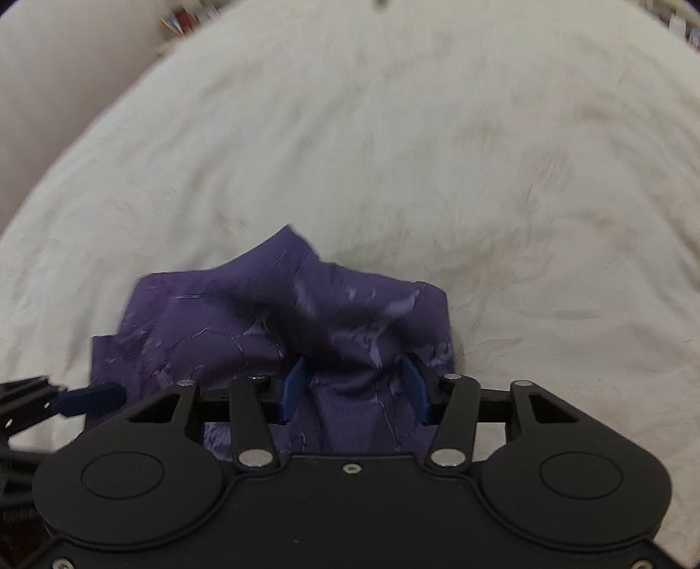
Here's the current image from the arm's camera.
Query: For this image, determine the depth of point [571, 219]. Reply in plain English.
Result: 0.196 metres or so.
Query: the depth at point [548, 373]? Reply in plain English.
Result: 0.158 metres.
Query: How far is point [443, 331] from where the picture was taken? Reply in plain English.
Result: Maybe 0.144 metres.
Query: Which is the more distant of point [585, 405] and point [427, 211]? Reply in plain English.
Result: Probably point [427, 211].
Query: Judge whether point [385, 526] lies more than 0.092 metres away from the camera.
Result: Nope.
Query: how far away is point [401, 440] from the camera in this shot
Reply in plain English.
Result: I'd estimate 0.137 metres.
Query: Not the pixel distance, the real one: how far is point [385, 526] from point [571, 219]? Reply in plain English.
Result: That's roughly 0.235 metres.
